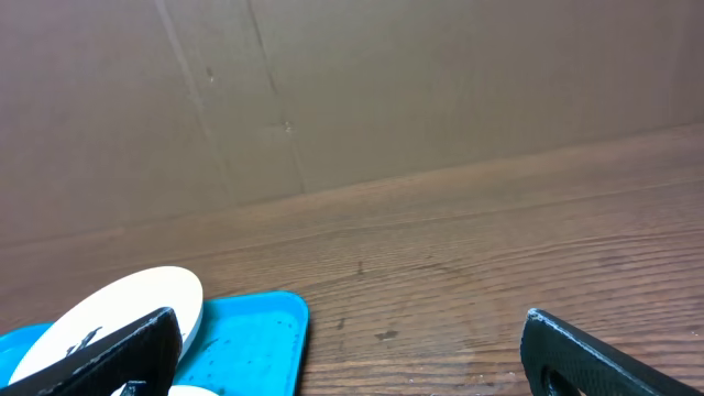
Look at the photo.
> How far must the jaws travel forward to reach the level of the white plate located at <165, 286>? Roughly is fine. Say it as you would aloud.
twenty-six centimetres
> Need the left-right offset of the white plate located at <165, 286> wrt the fingertips. Roughly is fine. Say it as you would aloud.
left twenty-two centimetres
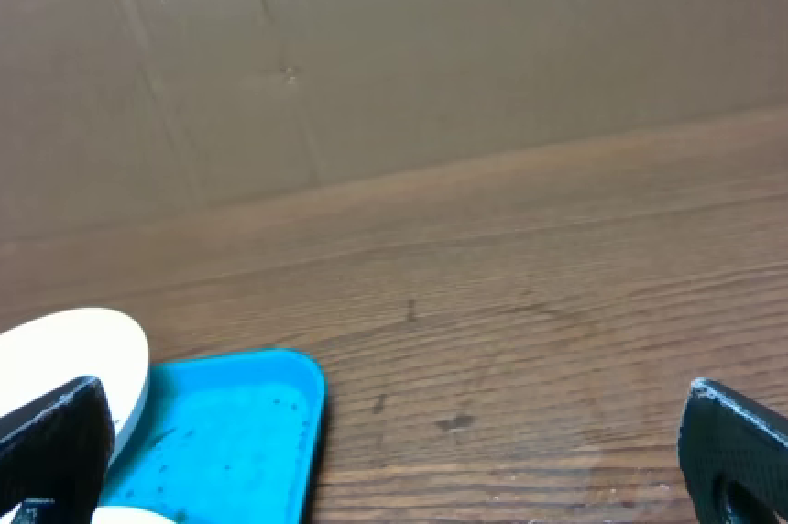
> How far must the jaws travel forward to reach the level of the white plate located at <81, 341>? Roughly is fine. Say it as you would aloud.
twenty-six centimetres
> Need the left-right offset of the white plate located at <81, 341> wrt the fingertips. Roughly is fine. Say it as you would aloud.
left twenty-two centimetres
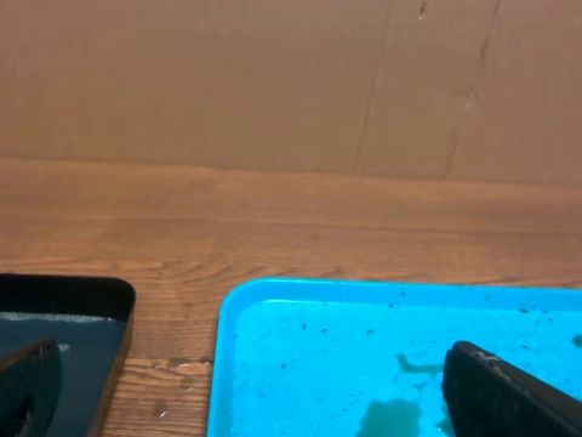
> How far must the jaws travel forward to reach the level of the tray located at <334, 345>? Roughly is fine. Say it as you would aloud.
sixteen centimetres
> Need the left-right offset of the tray located at <334, 345> wrt the fingertips. Roughly is fine. Say it as you would aloud.
right six centimetres
